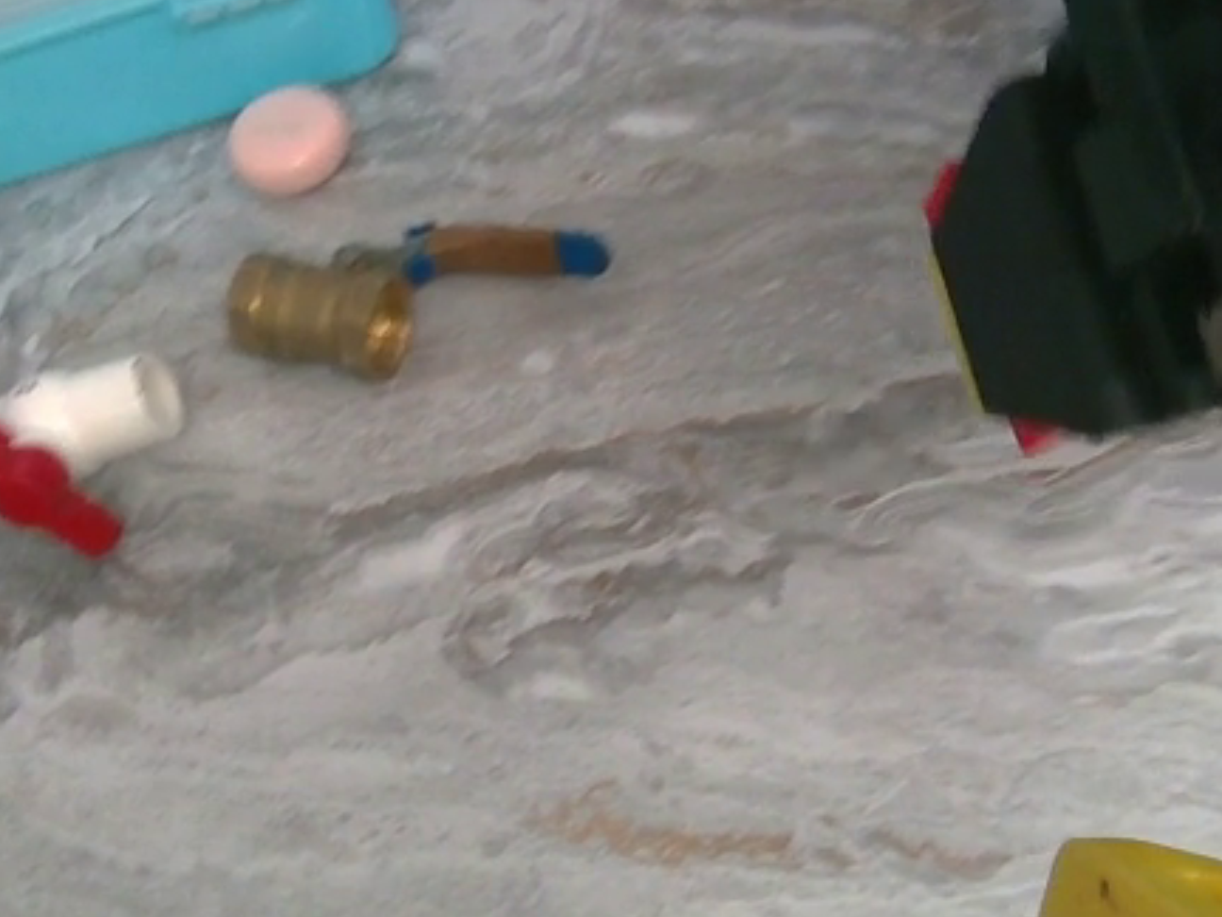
Q: Seen from the wrist camera, is moving the pink disc at <292, 140> toward the red handle at <35, 493> a move to the right or to the left?
A: left
Q: Compared with the red handle at <35, 493>, is the brass fitting at <292, 312> on the right or the left in the picture?
A: right
Q: Is the brass fitting at <292, 312> narrow enough for a 0.017 meters grip? Write 1 for yes and 0 for no.
A: 0
Q: Is the pink disc at <292, 140> thinner than 0.1 meters across? Write 1 for yes and 0 for no.
A: 1
Q: To put the brass fitting at <292, 312> at the red handle at <35, 493>, which way in the frame must it move? Answer with up or down.
A: down
Q: If the robot picked up the brass fitting at <292, 312> and carried it over to the pink disc at <292, 140>, would it move up or down in the image?
A: up
